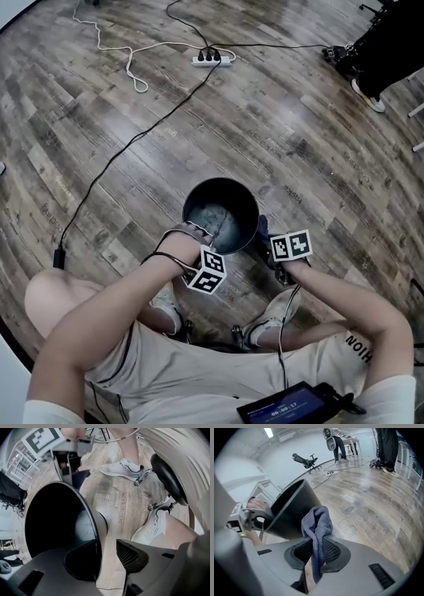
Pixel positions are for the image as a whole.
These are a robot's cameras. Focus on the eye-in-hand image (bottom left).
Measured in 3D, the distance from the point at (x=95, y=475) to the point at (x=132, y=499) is 0.323 meters.
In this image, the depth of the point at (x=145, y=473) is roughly 0.241 meters.
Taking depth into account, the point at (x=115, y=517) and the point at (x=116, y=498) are 0.121 meters apart.
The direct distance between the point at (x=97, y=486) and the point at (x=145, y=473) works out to 0.312 meters.
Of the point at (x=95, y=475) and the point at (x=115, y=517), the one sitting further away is the point at (x=95, y=475).
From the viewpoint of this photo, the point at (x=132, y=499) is 0.316 meters away.
